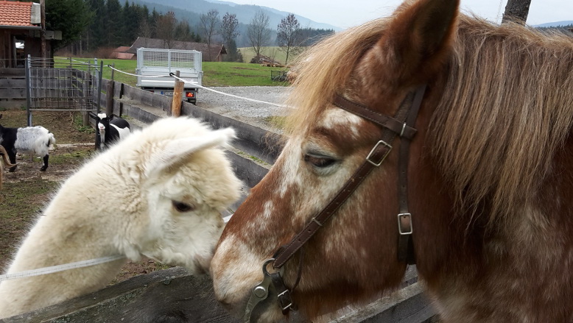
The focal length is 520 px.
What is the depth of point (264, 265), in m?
1.087
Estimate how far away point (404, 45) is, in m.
1.035
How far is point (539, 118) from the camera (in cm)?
102.9
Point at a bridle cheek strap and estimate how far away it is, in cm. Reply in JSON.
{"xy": [403, 187], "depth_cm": 104.6}
